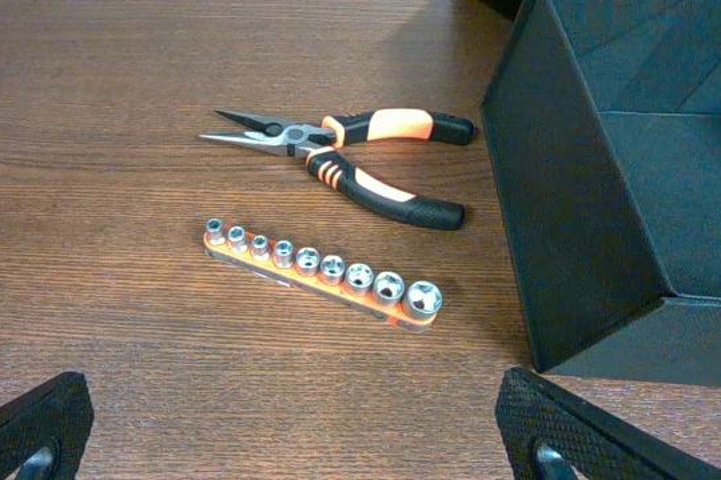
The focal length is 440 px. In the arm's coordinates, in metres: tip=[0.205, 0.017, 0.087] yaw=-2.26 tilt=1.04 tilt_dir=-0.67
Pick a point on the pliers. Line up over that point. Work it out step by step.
Pliers: pixel (301, 140)
Spot straight below the gripper: (298, 455)
Gap right in the image ≈ 0.000 m
Gap up in the image ≈ 0.170 m
Image right, in the arm's axes = (cos(yaw), sin(yaw)) = (cos(-2.26), sin(-2.26)) = (-0.636, -0.772)
Image up, in the arm's axes = (-sin(yaw), cos(yaw)) = (0.772, -0.636)
Move = gap right · image right + gap up · image up = 0.000 · (-0.636, -0.772) + 0.170 · (0.772, -0.636) = (0.131, -0.108) m
Target = tip + move = (0.205, 0.017) + (0.131, -0.108) = (0.336, -0.091) m
Length of the move = √(0.131² + (-0.108)²) = 0.170 m
Lined up before the move (within 0.02 m)? 0.170 ≥ 0.02, so no
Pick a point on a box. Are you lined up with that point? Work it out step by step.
Box: pixel (630, 74)
Spot straight below the gripper: (298, 455)
Gap right in the image ≈ 0.192 m
Gap up in the image ≈ 0.196 m
Image right, in the arm's axes = (cos(yaw), sin(yaw)) = (cos(-2.26), sin(-2.26)) = (-0.636, -0.772)
Image up, in the arm's axes = (-sin(yaw), cos(yaw)) = (0.772, -0.636)
Move = gap right · image right + gap up · image up = 0.192 · (-0.636, -0.772) + 0.196 · (0.772, -0.636) = (0.029, -0.273) m
Target = tip + move = (0.205, 0.017) + (0.029, -0.273) = (0.234, -0.256) m
Length of the move = √(0.029² + (-0.273)²) = 0.275 m
Lined up (within 0.02 m)? 0.275 ≥ 0.02, so no
